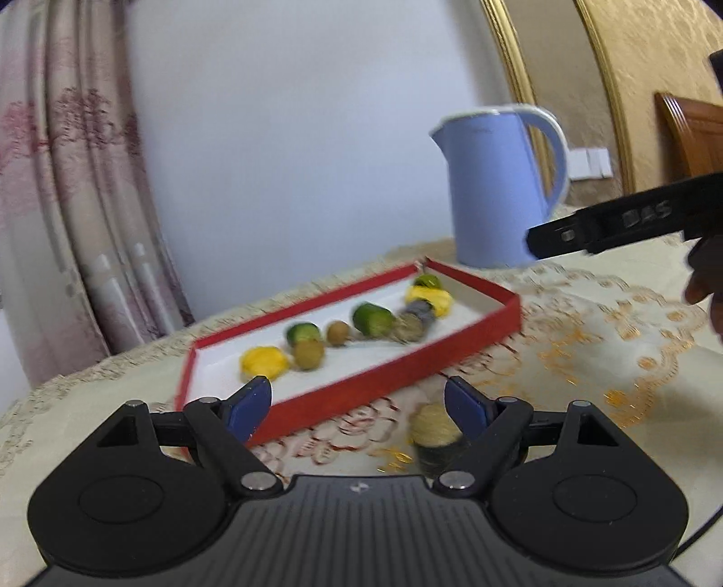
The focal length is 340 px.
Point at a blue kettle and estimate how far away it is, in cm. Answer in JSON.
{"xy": [495, 184], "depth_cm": 41.8}
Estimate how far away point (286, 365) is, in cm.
31.6
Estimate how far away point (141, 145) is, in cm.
97.6
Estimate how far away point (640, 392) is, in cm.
17.1
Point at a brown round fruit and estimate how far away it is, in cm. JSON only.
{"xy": [307, 351], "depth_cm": 30.7}
